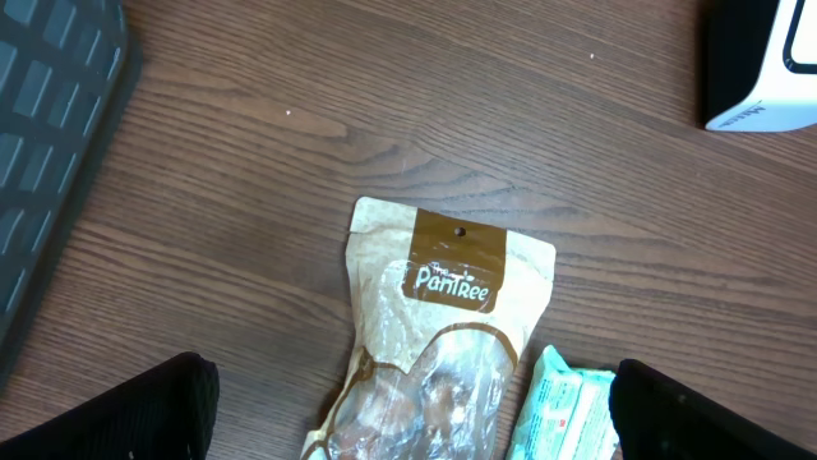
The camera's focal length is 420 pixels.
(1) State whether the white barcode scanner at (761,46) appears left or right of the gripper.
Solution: right
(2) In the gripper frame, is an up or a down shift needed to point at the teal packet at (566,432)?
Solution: down
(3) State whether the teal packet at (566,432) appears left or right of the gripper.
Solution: right
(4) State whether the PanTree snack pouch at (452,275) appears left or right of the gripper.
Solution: right
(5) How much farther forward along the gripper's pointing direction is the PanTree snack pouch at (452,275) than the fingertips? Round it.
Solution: 17 centimeters
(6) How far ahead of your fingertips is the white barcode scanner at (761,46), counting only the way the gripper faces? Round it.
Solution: 23 centimeters
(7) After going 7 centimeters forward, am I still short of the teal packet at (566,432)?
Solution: yes
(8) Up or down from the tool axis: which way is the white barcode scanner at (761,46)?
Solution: up
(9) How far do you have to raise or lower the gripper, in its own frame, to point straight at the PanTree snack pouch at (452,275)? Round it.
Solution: 8 centimeters down
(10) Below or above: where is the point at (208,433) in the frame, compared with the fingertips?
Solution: below
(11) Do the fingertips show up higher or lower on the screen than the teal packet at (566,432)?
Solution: higher
